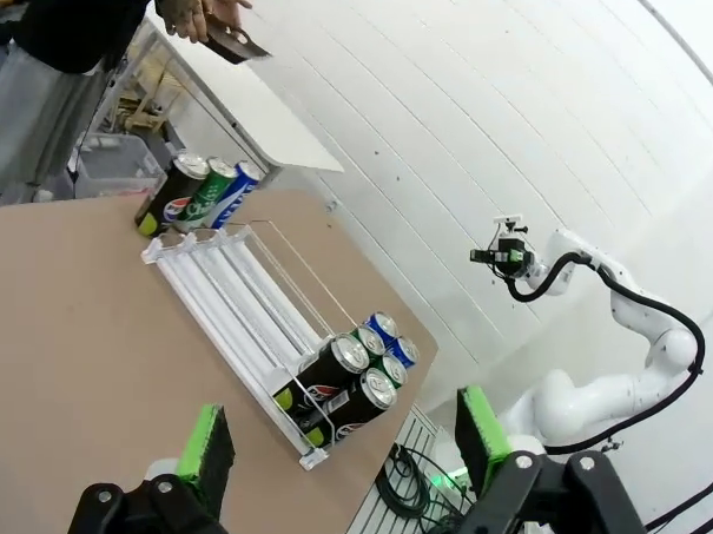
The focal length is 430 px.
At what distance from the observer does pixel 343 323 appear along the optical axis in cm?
86.2

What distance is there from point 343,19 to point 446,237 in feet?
4.454

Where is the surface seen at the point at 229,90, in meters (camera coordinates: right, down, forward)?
(-0.442, -0.618, 1.358)

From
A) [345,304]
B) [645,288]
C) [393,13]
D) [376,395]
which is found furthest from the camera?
[393,13]

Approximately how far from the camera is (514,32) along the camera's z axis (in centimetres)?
184.1

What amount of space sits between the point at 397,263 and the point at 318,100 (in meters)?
0.998

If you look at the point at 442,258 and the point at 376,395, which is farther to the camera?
the point at 442,258

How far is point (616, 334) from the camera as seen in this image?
1.832 m

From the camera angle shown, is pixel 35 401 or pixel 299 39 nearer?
pixel 35 401

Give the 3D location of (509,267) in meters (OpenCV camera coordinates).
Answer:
(0.358, -0.001, 0.955)

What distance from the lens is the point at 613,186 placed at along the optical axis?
1.774 meters

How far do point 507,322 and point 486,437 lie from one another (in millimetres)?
2060

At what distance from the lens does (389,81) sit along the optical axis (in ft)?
6.890

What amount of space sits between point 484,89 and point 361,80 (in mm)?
660

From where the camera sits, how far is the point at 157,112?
241.1 cm

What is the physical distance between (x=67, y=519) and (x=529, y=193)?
2.072 meters

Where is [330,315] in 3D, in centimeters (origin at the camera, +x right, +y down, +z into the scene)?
(-5.2, 9.6, 84.4)

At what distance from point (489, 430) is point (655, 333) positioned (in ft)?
3.127

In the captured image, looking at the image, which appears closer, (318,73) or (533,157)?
(533,157)

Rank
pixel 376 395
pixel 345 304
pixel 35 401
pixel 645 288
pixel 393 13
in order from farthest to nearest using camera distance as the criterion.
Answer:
pixel 393 13 > pixel 645 288 > pixel 345 304 > pixel 376 395 > pixel 35 401

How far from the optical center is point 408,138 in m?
2.102

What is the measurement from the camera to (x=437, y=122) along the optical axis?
6.696 ft

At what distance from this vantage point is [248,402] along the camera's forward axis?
536 millimetres
